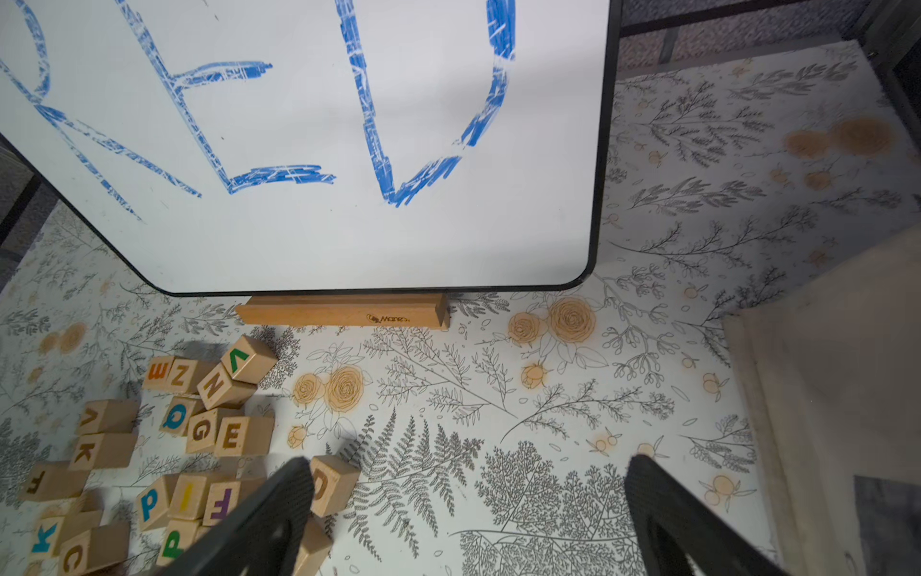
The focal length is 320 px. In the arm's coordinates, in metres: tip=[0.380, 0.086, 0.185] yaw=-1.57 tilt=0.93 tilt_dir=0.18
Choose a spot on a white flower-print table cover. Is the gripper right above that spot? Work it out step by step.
White flower-print table cover: pixel (490, 421)
Spot straight below the gripper: (518, 464)
Offset right in the picture ≈ -0.021 m
Offset up in the picture ≈ 0.029 m
Picture right, in the arm's axes = (cos(yaw), sin(yaw)) = (cos(-1.57), sin(-1.57)) = (0.001, -1.000)
Picture up, in the arm's axes = (-sin(yaw), cos(yaw)) = (1.000, 0.001)
Move = offset right × picture right + offset up × picture up = -0.021 × (0.001, -1.000) + 0.029 × (1.000, 0.001) = (0.029, 0.021) m
Goal = tip + move = (0.380, 0.086) + (0.029, 0.021) = (0.409, 0.107) m
Length of the move = √(0.029² + 0.021²) = 0.036 m
Lined up (within 0.02 m)? 0.036 ≥ 0.02, so no
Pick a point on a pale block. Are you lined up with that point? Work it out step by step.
Pale block: pixel (244, 438)
Spot straight below the gripper: (518, 464)
Offset right in the picture ≈ -0.230 m
Offset up in the picture ≈ 0.014 m
Picture right, in the arm's axes = (cos(yaw), sin(yaw)) = (cos(-1.57), sin(-1.57)) = (0.001, -1.000)
Picture up, in the arm's axes = (-sin(yaw), cos(yaw)) = (1.000, 0.001)
Move = offset right × picture right + offset up × picture up = -0.230 × (0.001, -1.000) + 0.014 × (1.000, 0.001) = (0.014, 0.230) m
Goal = tip + move = (0.380, 0.086) + (0.014, 0.230) = (0.394, 0.316) m
Length of the move = √(0.014² + 0.230²) = 0.230 m
Lined up (within 0.02 m)? 0.230 ≥ 0.02, so no
